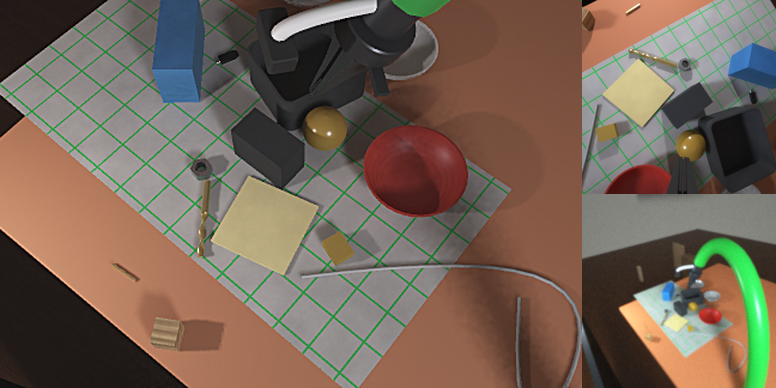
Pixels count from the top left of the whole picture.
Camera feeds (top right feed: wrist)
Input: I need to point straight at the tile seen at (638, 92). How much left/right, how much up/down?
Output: 9.9cm left and 1.2cm up
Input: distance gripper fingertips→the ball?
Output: about 14.9cm
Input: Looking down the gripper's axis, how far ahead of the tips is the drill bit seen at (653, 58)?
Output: about 21.7cm
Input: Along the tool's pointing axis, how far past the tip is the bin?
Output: about 20.2cm
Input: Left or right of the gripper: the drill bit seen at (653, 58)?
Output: left
